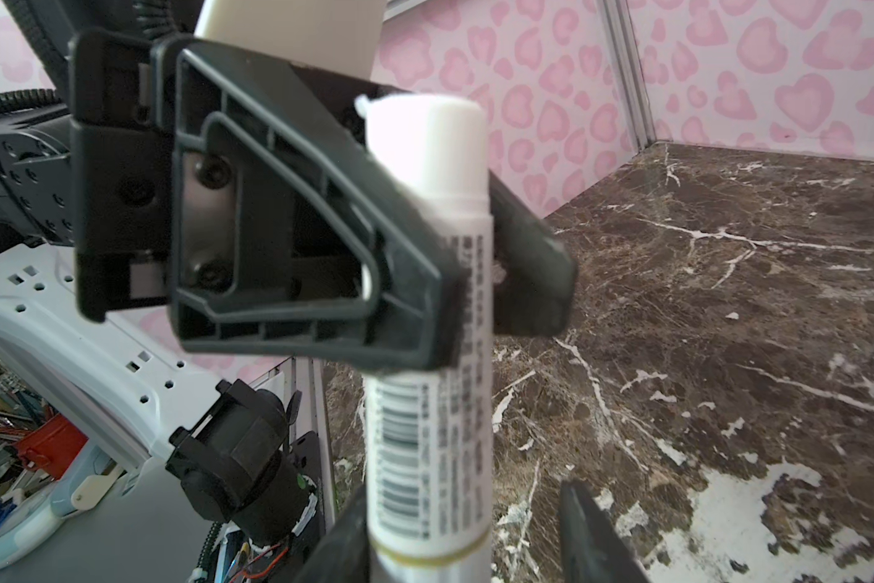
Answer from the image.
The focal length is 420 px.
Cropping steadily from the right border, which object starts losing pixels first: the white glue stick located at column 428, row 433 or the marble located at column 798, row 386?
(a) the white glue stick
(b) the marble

(b)

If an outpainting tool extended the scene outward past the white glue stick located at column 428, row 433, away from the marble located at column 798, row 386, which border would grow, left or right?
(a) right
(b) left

(b)

